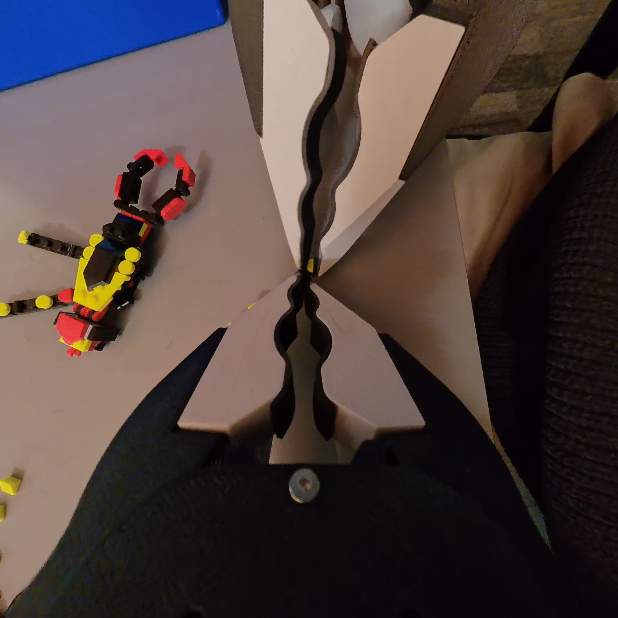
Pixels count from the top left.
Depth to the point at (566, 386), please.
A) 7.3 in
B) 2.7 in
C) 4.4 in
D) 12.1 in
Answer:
C
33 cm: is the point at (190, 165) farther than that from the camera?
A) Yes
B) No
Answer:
B
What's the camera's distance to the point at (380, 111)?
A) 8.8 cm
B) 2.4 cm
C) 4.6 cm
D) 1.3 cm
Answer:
A
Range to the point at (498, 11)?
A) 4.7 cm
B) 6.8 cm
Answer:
B
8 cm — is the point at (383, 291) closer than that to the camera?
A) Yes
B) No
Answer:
B
